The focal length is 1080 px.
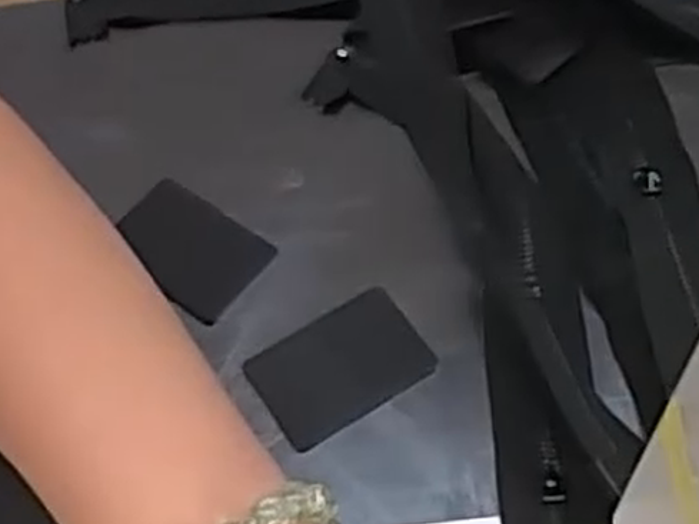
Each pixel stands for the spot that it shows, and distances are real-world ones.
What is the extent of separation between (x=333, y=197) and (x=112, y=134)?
0.274ft

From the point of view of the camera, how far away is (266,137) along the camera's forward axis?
38.8 centimetres

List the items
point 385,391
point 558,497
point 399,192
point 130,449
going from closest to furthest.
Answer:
point 130,449
point 558,497
point 385,391
point 399,192

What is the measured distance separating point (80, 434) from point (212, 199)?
4.98 inches

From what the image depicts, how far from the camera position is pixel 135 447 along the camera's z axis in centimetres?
26.3

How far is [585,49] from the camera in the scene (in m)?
0.39

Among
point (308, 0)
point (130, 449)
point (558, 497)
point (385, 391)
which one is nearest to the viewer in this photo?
point (130, 449)

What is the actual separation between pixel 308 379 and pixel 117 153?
0.360 ft

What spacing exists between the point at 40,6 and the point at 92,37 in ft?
0.09

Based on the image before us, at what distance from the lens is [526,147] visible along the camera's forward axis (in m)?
0.36

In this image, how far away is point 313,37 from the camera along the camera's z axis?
411 mm

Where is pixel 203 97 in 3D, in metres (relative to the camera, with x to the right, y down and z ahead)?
(-0.054, -0.060, 0.397)

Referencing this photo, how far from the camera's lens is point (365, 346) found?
0.34 metres

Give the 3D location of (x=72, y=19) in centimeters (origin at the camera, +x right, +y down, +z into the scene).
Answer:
(-10.7, -9.4, 41.8)

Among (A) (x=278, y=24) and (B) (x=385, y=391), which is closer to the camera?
(B) (x=385, y=391)

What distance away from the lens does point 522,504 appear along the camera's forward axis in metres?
0.31

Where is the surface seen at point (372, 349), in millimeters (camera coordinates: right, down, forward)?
(7, 27, 341)

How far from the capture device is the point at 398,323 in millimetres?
344

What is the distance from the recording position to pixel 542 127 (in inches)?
14.45

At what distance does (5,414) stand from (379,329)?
119mm

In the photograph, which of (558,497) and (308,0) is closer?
(558,497)

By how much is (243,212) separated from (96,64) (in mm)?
92

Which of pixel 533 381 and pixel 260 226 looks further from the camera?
pixel 260 226
